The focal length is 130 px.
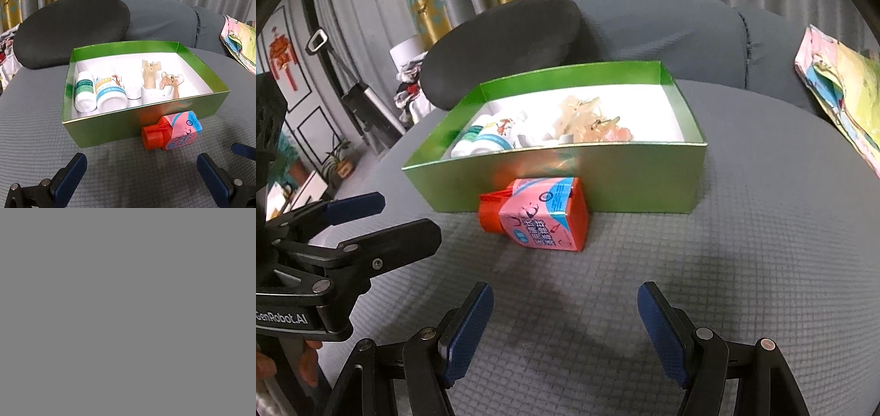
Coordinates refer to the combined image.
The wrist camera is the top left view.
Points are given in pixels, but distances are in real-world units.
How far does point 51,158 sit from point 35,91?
0.191 m

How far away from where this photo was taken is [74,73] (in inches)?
9.91

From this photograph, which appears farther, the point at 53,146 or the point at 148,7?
the point at 148,7

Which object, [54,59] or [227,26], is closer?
[54,59]

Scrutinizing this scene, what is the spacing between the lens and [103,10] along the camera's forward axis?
31.4 centimetres

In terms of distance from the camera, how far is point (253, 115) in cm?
23.9

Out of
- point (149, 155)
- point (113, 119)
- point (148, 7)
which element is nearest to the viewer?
point (113, 119)

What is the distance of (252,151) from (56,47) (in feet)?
1.573

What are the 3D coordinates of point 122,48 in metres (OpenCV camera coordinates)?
(-0.015, -0.131, 0.290)

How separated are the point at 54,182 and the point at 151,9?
58.9 cm

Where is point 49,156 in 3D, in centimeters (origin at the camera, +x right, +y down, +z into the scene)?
(-12.8, 7.8, 17.2)

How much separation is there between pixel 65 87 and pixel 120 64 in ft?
0.539

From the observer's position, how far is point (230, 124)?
8.61 inches

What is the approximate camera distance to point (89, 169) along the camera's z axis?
0.164 metres

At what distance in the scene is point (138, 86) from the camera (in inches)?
9.67

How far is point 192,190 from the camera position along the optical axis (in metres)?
0.138

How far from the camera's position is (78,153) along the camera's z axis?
0.102 meters
